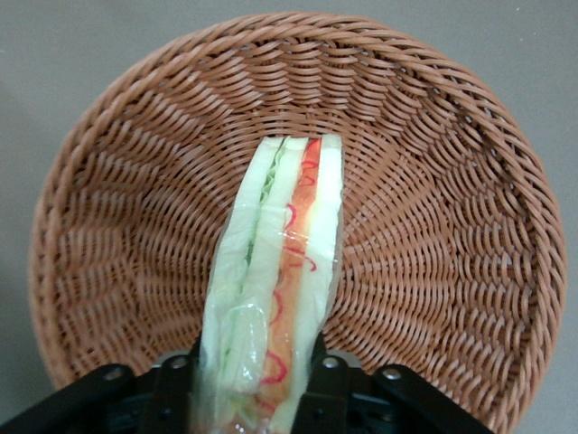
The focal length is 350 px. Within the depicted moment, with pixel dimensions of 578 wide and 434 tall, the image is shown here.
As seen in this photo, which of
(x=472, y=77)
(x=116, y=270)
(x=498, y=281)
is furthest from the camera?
(x=116, y=270)

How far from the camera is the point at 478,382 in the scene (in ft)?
0.691

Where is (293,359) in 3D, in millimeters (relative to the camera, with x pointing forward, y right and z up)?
(129, 1, -51)

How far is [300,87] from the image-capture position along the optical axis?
20.7 centimetres

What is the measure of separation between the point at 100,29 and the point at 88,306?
17.9 cm

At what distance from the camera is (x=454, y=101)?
182mm

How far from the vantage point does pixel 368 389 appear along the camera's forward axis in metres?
0.109

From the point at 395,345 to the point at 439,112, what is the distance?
15.1 cm

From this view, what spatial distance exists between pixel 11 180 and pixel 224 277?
19.9cm

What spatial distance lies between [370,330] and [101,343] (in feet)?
0.566

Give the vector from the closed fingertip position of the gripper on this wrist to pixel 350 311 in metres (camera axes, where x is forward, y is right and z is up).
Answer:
(0.070, 0.052, -0.007)

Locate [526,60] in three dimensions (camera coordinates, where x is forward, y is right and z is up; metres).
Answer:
(0.230, 0.155, 0.107)

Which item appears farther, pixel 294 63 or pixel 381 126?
pixel 381 126

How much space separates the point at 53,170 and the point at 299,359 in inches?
6.37

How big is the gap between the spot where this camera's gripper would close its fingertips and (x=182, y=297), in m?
0.093

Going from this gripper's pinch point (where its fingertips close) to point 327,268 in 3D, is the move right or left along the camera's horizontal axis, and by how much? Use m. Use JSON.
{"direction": "right", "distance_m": 0.027}

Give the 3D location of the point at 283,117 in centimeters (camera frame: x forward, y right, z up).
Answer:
(22.1, -0.5, 6.6)

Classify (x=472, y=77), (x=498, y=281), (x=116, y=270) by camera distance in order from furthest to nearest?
(x=116, y=270), (x=498, y=281), (x=472, y=77)

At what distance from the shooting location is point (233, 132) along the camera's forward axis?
0.223 meters

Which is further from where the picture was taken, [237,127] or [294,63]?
[237,127]

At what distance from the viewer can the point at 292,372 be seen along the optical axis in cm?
12.8

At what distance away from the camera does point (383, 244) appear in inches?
8.93

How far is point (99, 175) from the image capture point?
0.657 ft

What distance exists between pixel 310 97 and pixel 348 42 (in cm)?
4.2

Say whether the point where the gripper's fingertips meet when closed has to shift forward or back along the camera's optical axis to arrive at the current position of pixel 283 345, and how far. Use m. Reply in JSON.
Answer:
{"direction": "back", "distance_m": 0.033}

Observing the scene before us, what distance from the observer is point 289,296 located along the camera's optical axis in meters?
0.139
